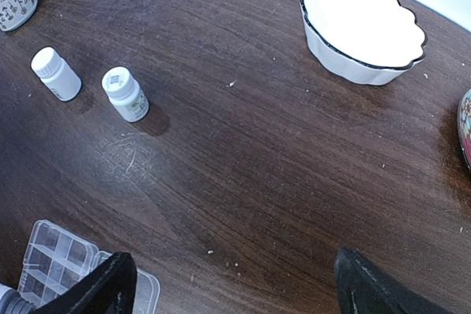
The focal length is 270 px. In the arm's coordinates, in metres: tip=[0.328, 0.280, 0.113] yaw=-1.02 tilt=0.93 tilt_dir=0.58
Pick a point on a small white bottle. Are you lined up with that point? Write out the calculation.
Small white bottle: at (54, 71)
Where the gripper would land if lowered vertically: (242, 266)
Error right in the picture ≈ -0.177 m
Error up in the picture ≈ 0.160 m
Picture right, in the arm's axes = (cos(yaw), sin(yaw)) = (cos(-1.02), sin(-1.02)) = (0.523, -0.852)
Picture up, in the arm's axes = (-sin(yaw), cos(yaw)) = (0.852, 0.523)
Move = error right · picture right + error up · picture up = -0.177 · (0.523, -0.852) + 0.160 · (0.852, 0.523) = (0.044, 0.234) m
New position = tip + move = (0.328, 0.280) + (0.044, 0.234) = (0.372, 0.514) m
Distance to move = √(0.044² + 0.234²) = 0.238 m
Lined up (within 0.02 m)? 0.238 ≥ 0.02, so no
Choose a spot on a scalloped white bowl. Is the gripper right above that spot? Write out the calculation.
Scalloped white bowl: at (366, 38)
Where the gripper would land if lowered vertically: (242, 266)
Error right in the picture ≈ 0.148 m
Error up in the picture ≈ 0.216 m
Picture right, in the arm's axes = (cos(yaw), sin(yaw)) = (cos(-1.02), sin(-1.02)) = (0.523, -0.852)
Picture up, in the arm's axes = (-sin(yaw), cos(yaw)) = (0.852, 0.523)
Move = error right · picture right + error up · picture up = 0.148 · (0.523, -0.852) + 0.216 · (0.852, 0.523) = (0.261, -0.013) m
New position = tip + move = (0.328, 0.280) + (0.261, -0.013) = (0.589, 0.267) m
Distance to move = √(0.261² + (-0.013)²) = 0.261 m
Lined up (within 0.02 m)? 0.261 ≥ 0.02, so no
